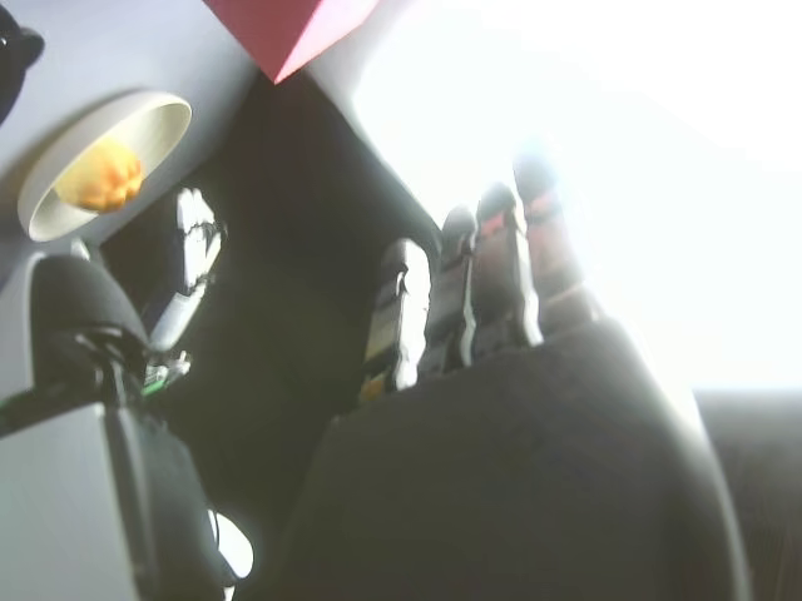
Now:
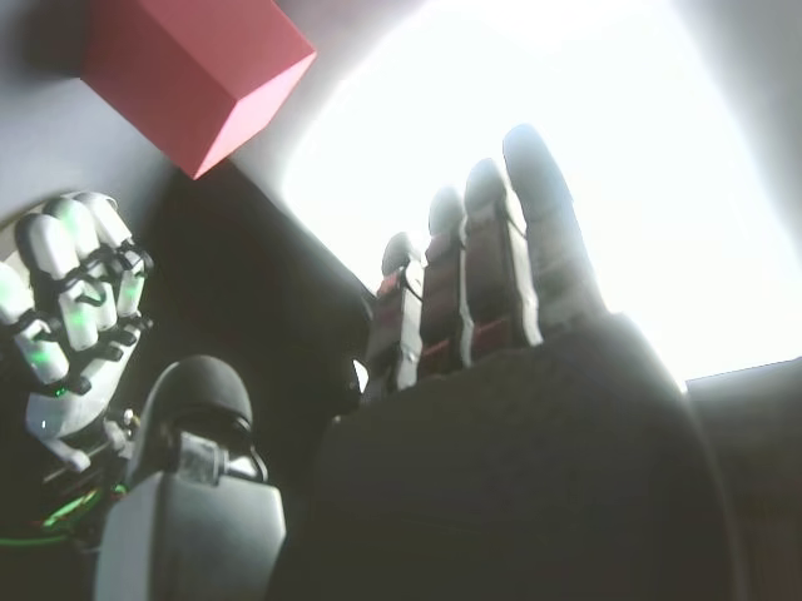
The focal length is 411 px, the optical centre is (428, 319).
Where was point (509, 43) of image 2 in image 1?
out of view
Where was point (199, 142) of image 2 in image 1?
[288, 34]
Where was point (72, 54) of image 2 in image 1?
out of view
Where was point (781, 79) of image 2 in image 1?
out of view
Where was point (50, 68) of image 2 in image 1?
out of view
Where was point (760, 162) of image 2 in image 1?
out of view
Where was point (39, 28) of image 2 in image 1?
out of view
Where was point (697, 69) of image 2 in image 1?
out of view
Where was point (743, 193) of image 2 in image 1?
out of view
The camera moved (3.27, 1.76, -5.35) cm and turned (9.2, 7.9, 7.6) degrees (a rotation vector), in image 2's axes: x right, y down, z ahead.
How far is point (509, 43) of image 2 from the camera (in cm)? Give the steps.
In image 1: out of view, so can't triangulate
Estimated depth ≈ 43.9 cm
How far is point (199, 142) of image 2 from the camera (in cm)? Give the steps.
In image 1: (288, 34)
Lens distortion: small
Corrected for the turn = (288, 34) rotated by (-9.2, -7.9, -7.6) degrees = (205, 132)
Disparity in y = 132 - 142 = -10 px
Pixels from centre = 132 - 319 = -187 px
Depth = (focal length * move down - pixels from centre * move ahead) / disparity = (411 * 1.76 - (-187) * (-5.35)) / (-10) = (723.36 - 1000.45) / (-10) = -277.09 / (-10) = 27.7 cm
